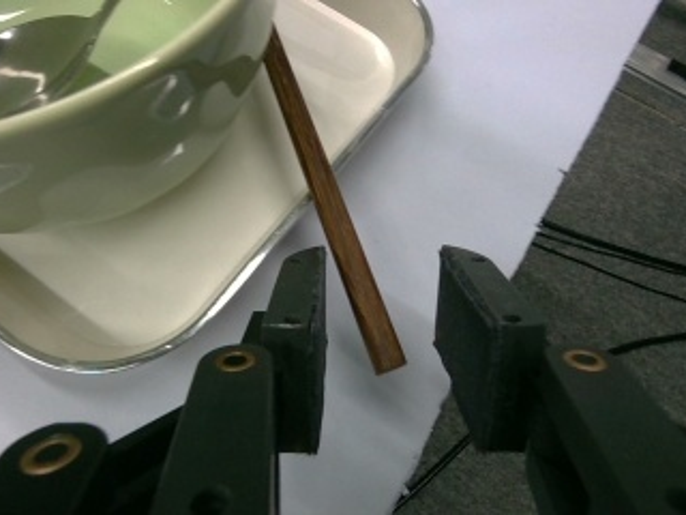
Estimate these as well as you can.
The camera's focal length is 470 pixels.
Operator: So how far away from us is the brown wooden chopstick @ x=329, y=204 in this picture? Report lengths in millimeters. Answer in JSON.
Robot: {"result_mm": 101}
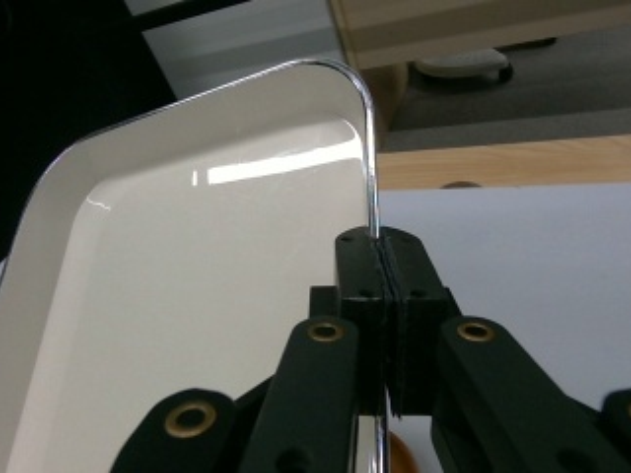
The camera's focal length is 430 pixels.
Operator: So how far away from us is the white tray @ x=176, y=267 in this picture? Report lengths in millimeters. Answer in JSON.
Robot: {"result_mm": 206}
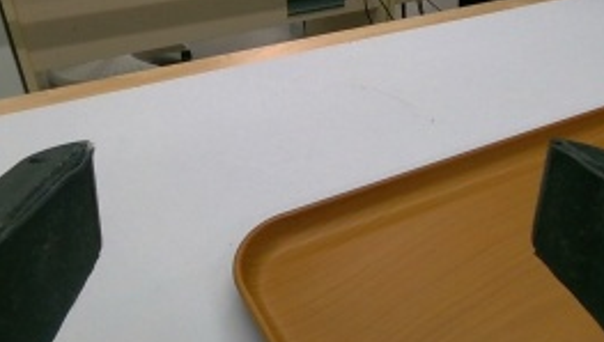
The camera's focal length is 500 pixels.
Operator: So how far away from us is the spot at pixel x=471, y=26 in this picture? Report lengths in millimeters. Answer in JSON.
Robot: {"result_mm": 497}
